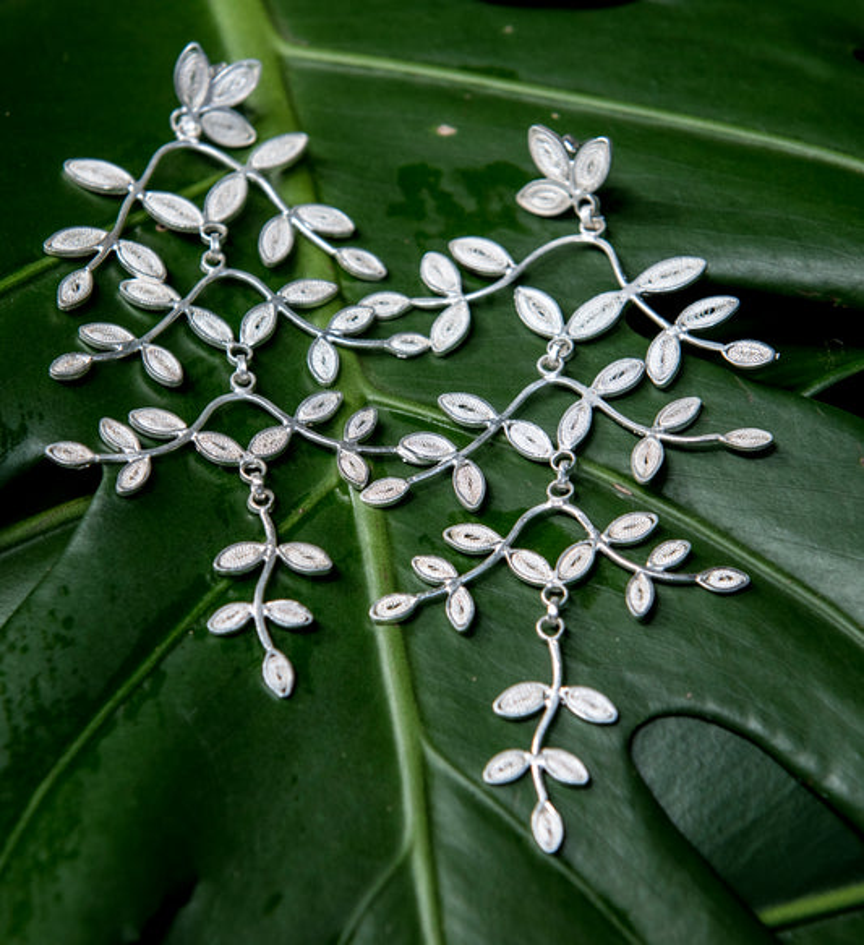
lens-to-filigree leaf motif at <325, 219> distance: 21 cm
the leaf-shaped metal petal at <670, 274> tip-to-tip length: 1 cm
